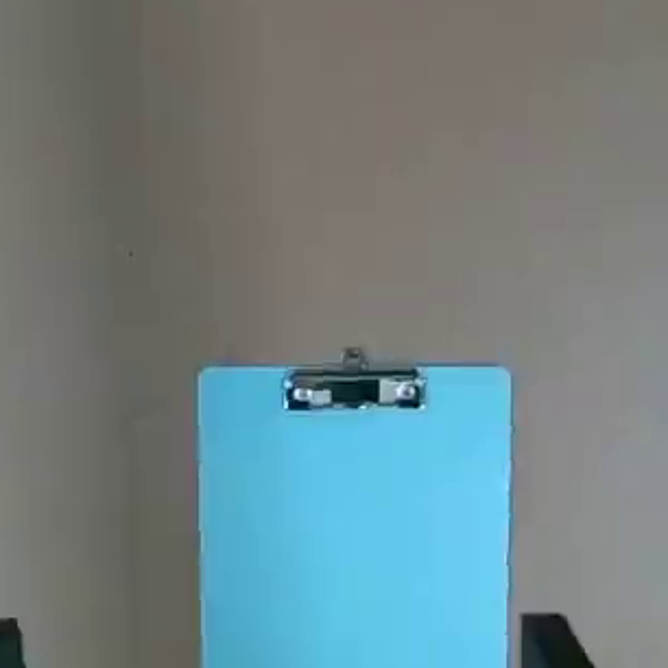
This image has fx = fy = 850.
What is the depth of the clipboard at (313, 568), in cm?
61.1
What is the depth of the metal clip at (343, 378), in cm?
59.8
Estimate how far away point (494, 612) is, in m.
0.61
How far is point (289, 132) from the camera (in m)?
0.59
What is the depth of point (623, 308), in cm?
59.9
